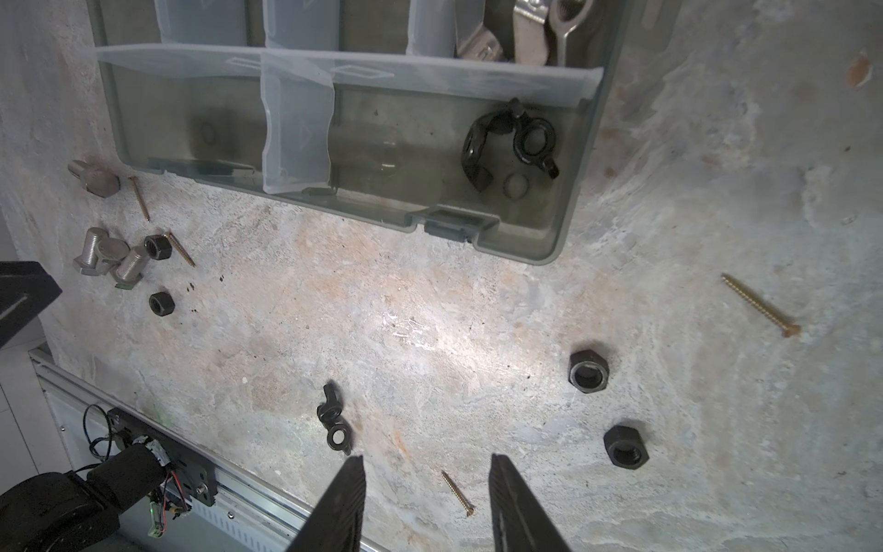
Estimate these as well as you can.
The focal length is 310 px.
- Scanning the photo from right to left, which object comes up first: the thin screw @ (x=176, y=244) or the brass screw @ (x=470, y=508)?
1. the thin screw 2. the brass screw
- 2
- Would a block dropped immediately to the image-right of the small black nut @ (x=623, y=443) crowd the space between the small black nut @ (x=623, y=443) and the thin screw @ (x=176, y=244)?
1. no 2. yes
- 1
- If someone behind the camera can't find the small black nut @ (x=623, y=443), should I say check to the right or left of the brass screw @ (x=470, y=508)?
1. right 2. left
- 1
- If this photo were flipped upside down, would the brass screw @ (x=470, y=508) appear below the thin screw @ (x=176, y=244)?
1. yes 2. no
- 2
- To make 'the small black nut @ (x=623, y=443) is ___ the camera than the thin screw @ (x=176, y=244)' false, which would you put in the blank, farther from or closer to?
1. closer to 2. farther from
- 2
